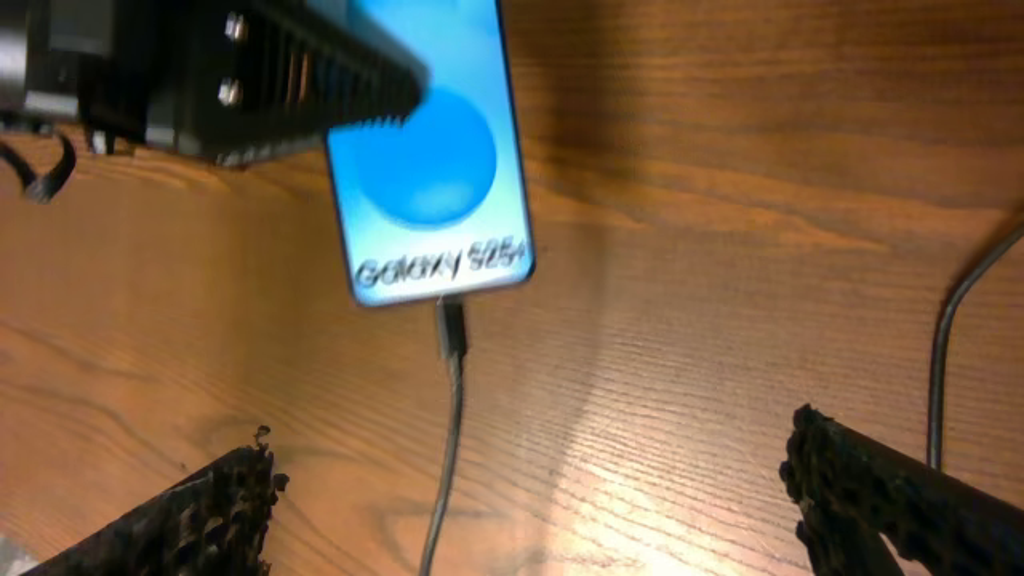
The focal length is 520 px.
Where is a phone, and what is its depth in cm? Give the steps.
Pixel: (424, 173)
Edges: (328, 158), (515, 131)
Size in pixels = sqrt((515 - 328)**2 + (158 - 131)**2) = 189 px
Actual size ~ 7.1 cm
Distance = focal length * actual size / size in pixels = 520 * 7.1 / 189 = 19.5 cm
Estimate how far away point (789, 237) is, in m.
0.24
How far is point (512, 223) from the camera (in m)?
0.20
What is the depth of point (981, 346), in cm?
21.1
